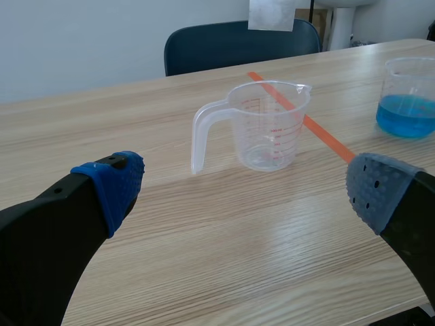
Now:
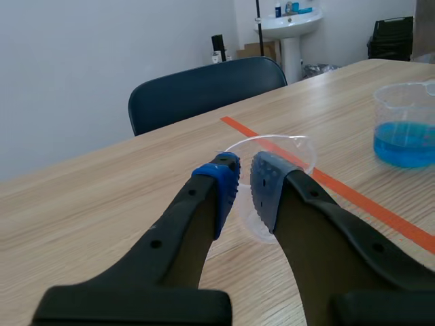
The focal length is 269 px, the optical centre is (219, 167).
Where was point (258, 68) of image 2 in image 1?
[295, 30]
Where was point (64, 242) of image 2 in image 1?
[95, 146]
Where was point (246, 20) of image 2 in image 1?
out of view
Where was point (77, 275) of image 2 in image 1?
hidden
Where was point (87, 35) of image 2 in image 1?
out of view
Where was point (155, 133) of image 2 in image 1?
[185, 76]
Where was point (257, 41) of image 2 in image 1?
[308, 6]
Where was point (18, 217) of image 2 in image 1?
[60, 123]
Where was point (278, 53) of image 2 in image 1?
[328, 23]
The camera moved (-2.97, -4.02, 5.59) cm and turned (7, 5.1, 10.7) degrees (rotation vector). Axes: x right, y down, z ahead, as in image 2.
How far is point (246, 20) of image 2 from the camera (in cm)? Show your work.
Match in image 1: out of view, so can't triangulate
Depth by eye ≈ 223.0 cm
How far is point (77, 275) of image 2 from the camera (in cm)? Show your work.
Match in image 1: hidden, so can't triangulate
Depth by eye ≈ 28.7 cm
